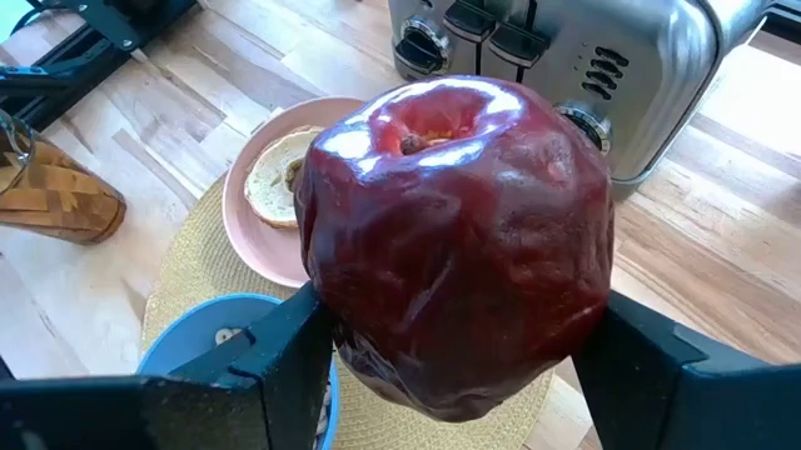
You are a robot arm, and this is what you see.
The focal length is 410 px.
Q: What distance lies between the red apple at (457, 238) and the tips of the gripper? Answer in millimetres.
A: 49
